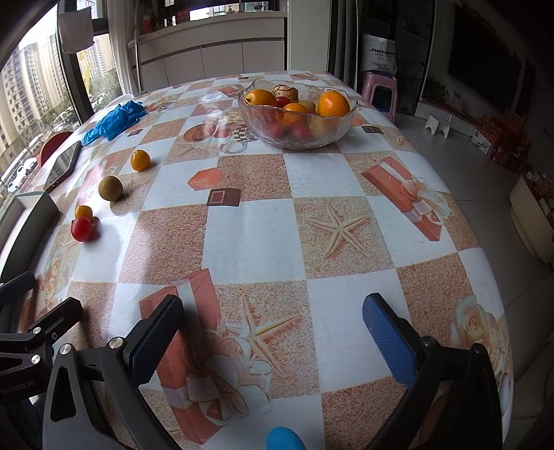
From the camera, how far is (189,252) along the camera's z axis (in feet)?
0.44

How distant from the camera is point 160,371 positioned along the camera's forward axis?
0.09 m

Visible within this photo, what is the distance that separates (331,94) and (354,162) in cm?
7.4

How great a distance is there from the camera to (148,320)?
78 mm

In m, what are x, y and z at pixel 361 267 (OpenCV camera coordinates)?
(0.056, 0.019, 0.125)

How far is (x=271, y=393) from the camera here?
0.09 m

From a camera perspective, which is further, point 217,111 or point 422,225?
point 217,111

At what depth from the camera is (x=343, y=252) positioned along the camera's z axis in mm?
132

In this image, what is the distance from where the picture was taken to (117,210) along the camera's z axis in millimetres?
159

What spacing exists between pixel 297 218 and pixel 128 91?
1.79m

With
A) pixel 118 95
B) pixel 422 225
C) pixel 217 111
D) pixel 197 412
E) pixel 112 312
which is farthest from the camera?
pixel 118 95

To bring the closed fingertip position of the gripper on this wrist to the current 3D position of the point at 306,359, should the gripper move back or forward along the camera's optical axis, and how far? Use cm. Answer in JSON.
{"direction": "back", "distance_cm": 3.4}

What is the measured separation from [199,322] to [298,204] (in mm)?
105

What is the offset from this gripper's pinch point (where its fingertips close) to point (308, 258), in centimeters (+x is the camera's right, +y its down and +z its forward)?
(2.1, -2.3, 0.1)

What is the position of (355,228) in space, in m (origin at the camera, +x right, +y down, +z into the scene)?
(0.059, -0.006, 0.142)

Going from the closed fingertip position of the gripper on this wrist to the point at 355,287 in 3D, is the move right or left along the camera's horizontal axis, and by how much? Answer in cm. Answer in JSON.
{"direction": "right", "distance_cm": 4.8}

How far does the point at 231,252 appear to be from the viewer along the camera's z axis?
133mm

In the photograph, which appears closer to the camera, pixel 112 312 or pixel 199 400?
pixel 199 400

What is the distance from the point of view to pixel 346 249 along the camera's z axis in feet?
0.43

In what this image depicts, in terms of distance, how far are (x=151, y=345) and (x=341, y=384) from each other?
0.304 ft

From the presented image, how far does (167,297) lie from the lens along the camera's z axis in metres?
0.10

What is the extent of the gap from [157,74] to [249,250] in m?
1.70

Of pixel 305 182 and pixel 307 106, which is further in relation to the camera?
pixel 307 106

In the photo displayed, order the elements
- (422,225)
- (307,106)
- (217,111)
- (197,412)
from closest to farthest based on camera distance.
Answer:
(197,412)
(422,225)
(307,106)
(217,111)

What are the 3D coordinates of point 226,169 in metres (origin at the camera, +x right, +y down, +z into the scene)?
(-0.041, -0.061, 0.183)

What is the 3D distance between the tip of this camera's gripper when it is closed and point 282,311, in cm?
1.9

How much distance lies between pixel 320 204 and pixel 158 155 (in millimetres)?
190
